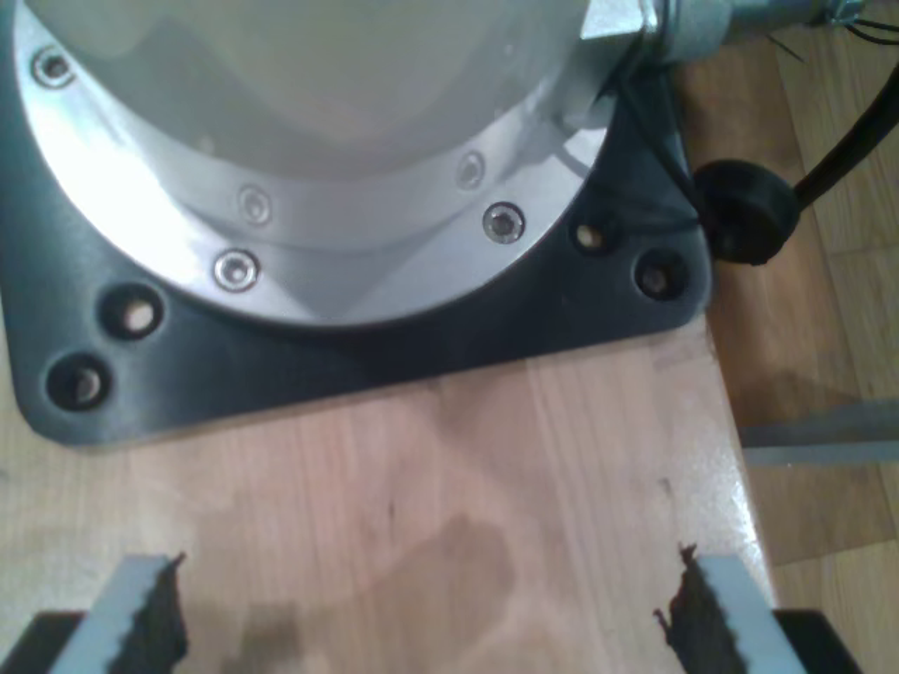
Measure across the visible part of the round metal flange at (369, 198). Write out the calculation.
Real size ≈ 10.0 cm
Endpoints: (38, 142), (550, 229)
Size in the image = √((550 - 38)² + (229 - 142)²) = 519 px
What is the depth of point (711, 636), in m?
0.112
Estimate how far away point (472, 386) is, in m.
0.187
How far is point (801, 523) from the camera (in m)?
1.032
